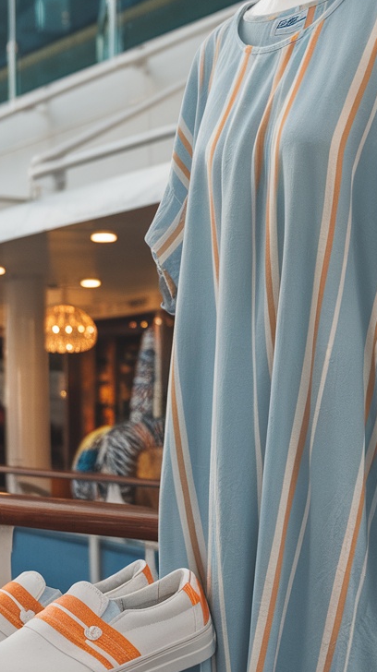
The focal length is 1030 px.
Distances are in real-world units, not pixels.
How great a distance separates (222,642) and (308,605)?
90mm

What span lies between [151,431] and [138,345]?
6457 mm

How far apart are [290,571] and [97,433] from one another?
4.77 metres

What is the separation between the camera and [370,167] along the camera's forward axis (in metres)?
0.89

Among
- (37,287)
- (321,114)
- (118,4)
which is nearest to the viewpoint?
(321,114)

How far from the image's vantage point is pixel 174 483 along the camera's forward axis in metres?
0.99

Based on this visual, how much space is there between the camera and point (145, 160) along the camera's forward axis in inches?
251

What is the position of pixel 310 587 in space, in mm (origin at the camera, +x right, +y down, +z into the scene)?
(105, 215, 864)

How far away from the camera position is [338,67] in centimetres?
90

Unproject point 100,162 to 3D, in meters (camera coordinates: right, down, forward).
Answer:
(-0.56, -1.10, 6.76)

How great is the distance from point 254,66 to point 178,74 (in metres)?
5.21

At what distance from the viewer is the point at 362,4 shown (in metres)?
0.92

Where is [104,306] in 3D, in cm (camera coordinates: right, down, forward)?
(-87, -30, 1078)

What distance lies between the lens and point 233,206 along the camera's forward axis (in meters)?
0.95

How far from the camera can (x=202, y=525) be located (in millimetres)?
976

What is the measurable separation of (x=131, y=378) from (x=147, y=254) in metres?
5.28

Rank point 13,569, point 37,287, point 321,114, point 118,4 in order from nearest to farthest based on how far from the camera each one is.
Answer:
point 321,114, point 13,569, point 118,4, point 37,287

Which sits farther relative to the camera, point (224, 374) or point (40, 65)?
point (40, 65)

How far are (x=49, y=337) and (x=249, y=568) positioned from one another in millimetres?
7770

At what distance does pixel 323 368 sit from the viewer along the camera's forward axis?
2.86ft

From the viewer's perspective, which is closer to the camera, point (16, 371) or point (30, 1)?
point (30, 1)

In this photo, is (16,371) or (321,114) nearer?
(321,114)

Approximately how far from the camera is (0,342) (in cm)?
1449
